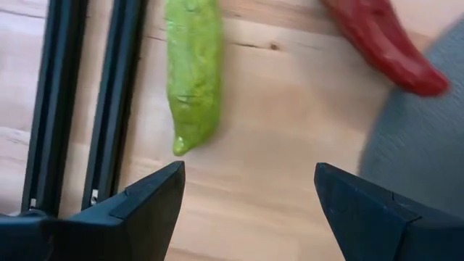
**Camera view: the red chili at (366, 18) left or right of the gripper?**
Easy: right.

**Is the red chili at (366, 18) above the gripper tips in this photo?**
Yes.

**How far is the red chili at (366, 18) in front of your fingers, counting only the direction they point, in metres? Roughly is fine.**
I'd say 0.08 metres.

